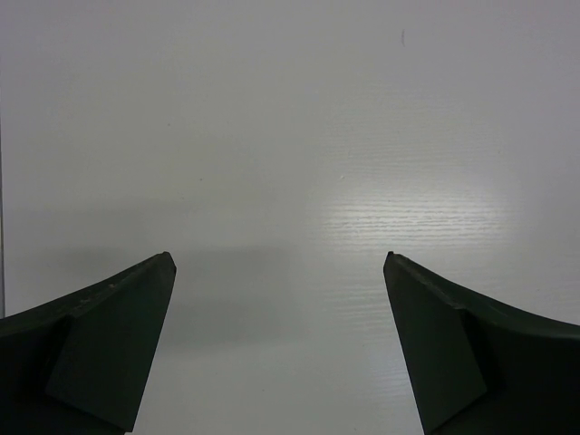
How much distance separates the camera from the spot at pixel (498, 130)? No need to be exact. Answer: 31cm.
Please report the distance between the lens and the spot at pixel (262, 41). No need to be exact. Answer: 30cm.
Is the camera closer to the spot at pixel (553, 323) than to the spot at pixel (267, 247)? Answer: Yes.
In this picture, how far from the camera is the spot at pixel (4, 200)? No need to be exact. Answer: 28cm.
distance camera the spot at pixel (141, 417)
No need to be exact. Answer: 28cm.
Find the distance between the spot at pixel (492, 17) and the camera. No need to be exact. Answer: 31cm.
